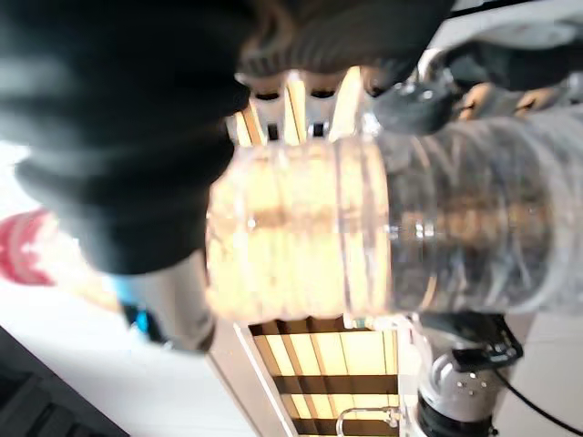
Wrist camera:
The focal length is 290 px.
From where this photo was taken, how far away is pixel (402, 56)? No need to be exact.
Roughly 8cm
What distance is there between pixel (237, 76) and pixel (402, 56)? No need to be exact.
Roughly 5cm
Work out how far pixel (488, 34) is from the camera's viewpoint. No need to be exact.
Roughly 11cm
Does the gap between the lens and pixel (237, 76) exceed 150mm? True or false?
False
